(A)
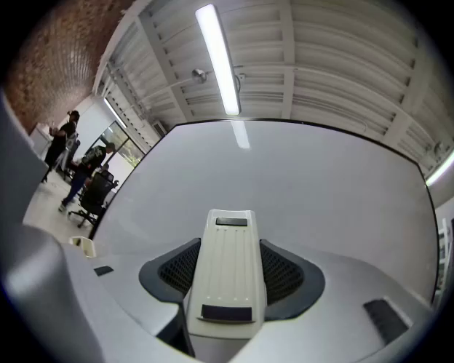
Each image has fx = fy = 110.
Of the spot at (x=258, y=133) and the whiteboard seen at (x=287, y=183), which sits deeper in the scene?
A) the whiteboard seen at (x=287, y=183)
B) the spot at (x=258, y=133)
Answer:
B
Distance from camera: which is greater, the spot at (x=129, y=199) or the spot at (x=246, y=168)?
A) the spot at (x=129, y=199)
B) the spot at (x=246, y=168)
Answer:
A
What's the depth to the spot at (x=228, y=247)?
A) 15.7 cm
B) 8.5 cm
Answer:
B
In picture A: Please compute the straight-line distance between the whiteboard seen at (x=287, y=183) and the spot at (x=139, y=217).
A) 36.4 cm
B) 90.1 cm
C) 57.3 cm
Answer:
A
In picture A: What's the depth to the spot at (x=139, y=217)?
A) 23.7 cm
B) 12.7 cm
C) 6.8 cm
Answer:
A
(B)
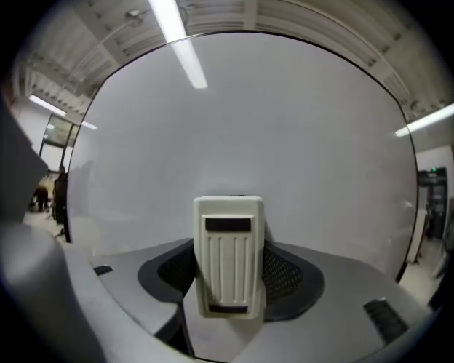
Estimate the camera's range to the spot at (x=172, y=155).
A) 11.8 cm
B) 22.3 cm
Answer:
A
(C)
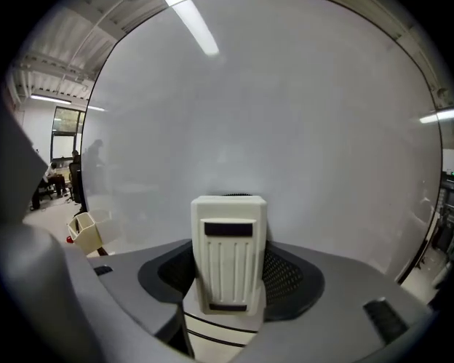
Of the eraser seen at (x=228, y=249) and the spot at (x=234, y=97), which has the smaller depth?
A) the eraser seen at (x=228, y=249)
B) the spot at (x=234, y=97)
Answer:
A
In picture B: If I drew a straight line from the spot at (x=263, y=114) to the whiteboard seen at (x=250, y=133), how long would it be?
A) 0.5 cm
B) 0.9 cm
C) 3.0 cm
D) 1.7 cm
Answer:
C
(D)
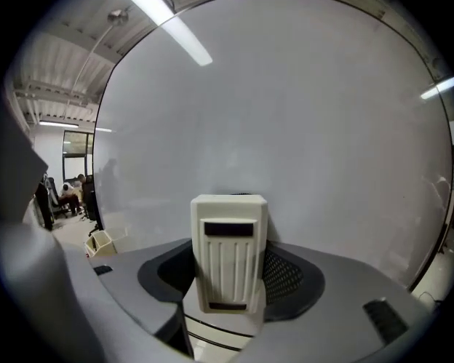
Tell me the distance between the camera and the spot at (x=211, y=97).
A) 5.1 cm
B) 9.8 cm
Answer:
B
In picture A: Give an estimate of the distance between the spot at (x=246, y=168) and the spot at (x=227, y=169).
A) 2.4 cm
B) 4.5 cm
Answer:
B
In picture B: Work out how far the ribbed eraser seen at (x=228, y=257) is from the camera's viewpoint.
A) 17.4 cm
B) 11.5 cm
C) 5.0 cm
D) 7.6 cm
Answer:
D
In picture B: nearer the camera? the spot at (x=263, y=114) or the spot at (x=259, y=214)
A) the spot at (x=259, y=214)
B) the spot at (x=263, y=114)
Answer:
A
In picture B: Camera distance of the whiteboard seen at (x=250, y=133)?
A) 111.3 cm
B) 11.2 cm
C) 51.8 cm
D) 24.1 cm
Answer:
B
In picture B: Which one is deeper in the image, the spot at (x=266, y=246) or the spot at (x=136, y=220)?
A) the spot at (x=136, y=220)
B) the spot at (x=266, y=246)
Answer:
A
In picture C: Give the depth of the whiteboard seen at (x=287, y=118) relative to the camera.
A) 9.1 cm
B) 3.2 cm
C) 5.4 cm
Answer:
A
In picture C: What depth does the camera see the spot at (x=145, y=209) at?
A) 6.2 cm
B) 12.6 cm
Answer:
B
